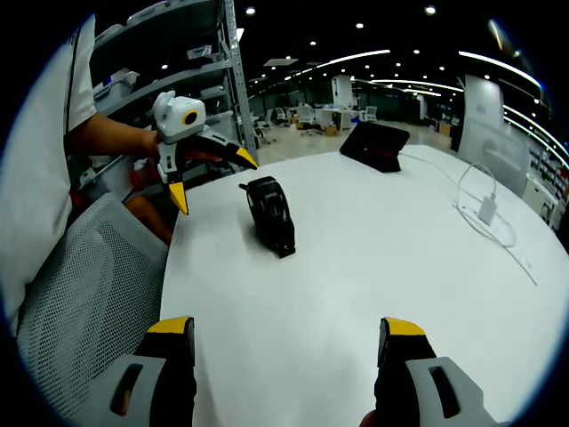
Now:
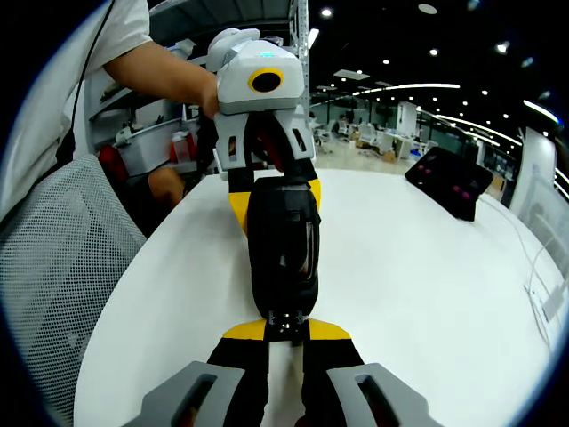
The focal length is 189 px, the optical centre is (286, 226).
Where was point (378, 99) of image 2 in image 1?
[310, 78]
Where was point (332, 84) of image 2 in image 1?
[264, 75]
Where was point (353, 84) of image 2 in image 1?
[283, 69]
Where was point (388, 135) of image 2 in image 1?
[327, 111]
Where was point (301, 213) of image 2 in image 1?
[276, 191]
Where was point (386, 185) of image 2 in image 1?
[324, 163]
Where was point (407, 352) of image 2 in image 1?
[354, 249]
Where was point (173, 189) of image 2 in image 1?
[148, 212]
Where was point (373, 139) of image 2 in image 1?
[313, 118]
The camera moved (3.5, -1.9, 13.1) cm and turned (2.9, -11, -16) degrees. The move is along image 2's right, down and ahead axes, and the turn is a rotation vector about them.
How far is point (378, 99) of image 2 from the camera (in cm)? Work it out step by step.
Match in image 1: (310, 78)
Lens distortion: too large to triangulate
Depth by eye ≈ 418.2 cm
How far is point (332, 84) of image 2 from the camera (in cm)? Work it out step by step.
Match in image 1: (264, 75)
Lens distortion: too large to triangulate
Depth by eye ≈ 433.8 cm
